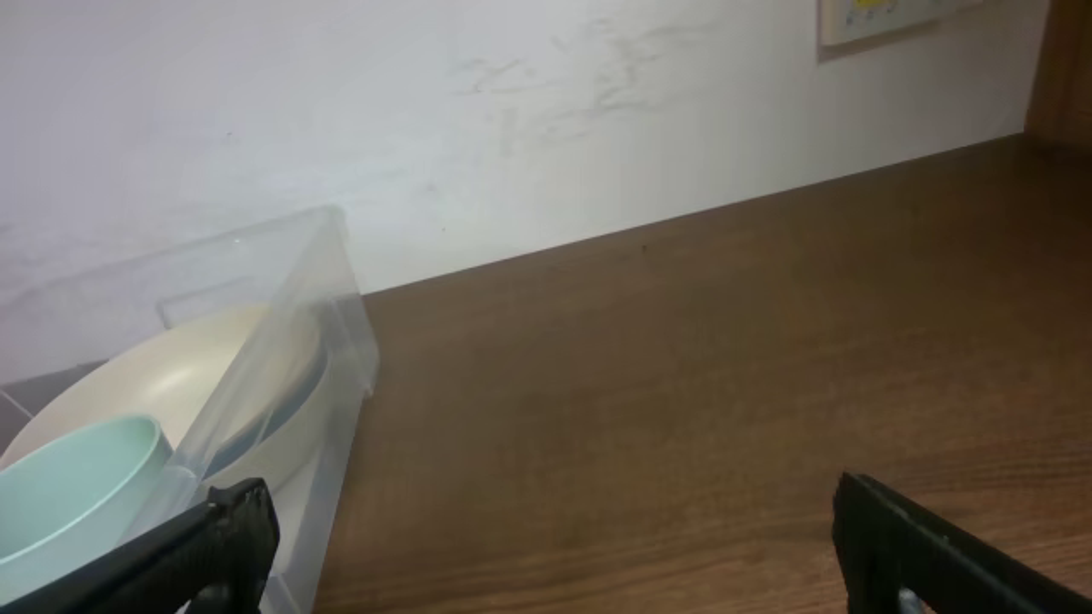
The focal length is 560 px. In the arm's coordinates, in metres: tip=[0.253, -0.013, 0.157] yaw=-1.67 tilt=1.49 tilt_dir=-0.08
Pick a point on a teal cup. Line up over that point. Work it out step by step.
Teal cup: pixel (77, 486)
Going straight down, the gripper lands: below the image
Gap right in the image: about -0.218 m
Gap up in the image: about 0.099 m
Image right, in the arm's axes = (cos(yaw), sin(yaw)) = (cos(-1.67), sin(-1.67)) = (-0.099, -0.995)
Image up, in the arm's axes = (-sin(yaw), cos(yaw)) = (0.995, -0.099)
Move = gap right * image right + gap up * image up = -0.218 * (-0.099, -0.995) + 0.099 * (0.995, -0.099) = (0.120, 0.207) m
Goal = tip + move = (0.253, -0.013) + (0.120, 0.207) = (0.373, 0.194) m
Distance to move = sqrt(0.120^2 + 0.207^2) = 0.239 m
Lined up before moving (within 0.02 m)? 0.239 >= 0.02, so no
